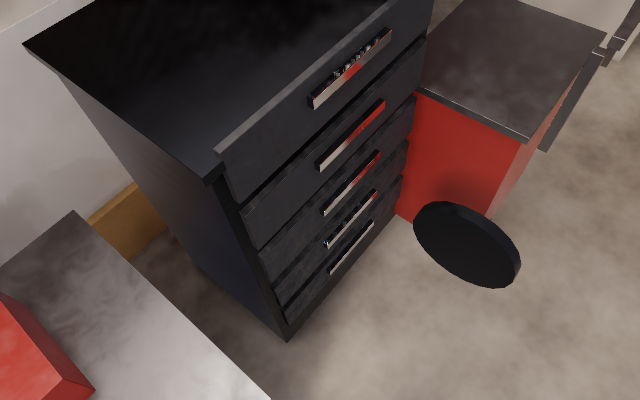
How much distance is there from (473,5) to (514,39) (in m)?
0.223

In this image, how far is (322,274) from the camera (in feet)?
5.334

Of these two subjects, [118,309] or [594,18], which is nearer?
[118,309]

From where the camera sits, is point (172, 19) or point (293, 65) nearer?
point (293, 65)

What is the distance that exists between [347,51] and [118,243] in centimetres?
149.8

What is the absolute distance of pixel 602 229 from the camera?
2.014 m

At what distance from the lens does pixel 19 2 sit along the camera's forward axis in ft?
4.183

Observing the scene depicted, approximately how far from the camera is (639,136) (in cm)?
229.2

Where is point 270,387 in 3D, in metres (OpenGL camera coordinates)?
(-0.198, -0.750, -1.727)

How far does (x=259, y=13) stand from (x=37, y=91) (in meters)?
0.830

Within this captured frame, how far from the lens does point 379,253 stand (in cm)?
201.5

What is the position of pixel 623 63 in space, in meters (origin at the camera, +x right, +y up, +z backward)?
(1.824, 0.820, -2.593)

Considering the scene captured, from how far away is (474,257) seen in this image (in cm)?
121.7

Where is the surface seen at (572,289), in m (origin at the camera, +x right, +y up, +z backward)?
(1.094, -0.388, -1.869)

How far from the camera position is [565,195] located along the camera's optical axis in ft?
6.969

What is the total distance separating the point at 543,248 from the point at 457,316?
53.8 cm

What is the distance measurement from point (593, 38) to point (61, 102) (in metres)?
1.784

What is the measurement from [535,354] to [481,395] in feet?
0.937

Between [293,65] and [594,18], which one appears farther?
[594,18]

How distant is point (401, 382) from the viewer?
5.605 ft

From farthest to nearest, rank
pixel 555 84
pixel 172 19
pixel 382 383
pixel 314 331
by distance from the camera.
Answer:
1. pixel 314 331
2. pixel 382 383
3. pixel 555 84
4. pixel 172 19

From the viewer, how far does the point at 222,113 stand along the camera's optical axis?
84.7 cm

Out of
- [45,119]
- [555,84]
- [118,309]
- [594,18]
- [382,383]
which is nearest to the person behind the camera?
[118,309]
